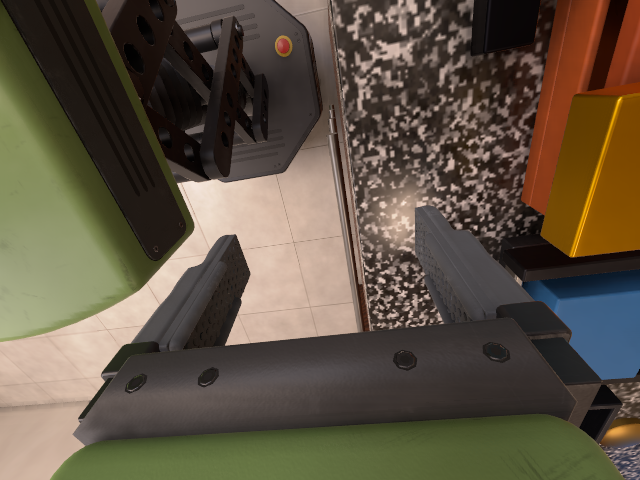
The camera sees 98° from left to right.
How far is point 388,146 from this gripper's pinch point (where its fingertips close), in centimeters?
11.5

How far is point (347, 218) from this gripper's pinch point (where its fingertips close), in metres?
0.30

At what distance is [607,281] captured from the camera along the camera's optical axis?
0.734 feet

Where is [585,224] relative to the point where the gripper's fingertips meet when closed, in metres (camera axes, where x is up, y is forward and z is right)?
(0.010, -0.004, 0.139)

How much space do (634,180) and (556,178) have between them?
1.22 inches

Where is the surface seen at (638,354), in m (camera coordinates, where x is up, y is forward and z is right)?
(-0.100, 0.243, 0.279)

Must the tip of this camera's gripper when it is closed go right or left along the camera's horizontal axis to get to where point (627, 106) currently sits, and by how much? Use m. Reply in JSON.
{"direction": "right", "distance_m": 0.131}

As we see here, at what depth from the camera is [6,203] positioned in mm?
131

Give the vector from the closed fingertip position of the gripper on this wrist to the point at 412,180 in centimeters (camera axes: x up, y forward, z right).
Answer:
(5.2, 8.1, 7.5)

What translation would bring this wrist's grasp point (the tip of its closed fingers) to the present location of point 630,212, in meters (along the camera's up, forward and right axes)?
(0.016, -0.008, 0.159)

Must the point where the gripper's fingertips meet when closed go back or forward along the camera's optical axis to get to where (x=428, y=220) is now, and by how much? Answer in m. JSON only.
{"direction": "back", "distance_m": 0.027}

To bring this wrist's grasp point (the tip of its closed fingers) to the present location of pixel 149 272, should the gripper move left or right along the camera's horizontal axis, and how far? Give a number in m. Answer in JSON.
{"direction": "left", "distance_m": 0.104}

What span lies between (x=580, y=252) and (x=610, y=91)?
0.08 metres

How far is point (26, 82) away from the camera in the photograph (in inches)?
4.39

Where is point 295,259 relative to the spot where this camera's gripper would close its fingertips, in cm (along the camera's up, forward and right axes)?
(-9.6, 123.7, -12.6)

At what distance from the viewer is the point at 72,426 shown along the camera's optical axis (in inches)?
75.35

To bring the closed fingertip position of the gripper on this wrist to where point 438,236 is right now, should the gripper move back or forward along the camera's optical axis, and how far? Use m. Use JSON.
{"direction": "back", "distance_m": 0.040}

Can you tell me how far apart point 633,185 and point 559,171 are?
0.03m

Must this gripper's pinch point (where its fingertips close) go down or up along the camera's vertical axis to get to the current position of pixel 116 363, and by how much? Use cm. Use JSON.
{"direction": "down", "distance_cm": 3.5}

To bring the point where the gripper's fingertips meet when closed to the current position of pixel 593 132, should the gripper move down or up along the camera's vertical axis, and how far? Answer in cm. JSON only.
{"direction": "up", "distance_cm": 5.4}
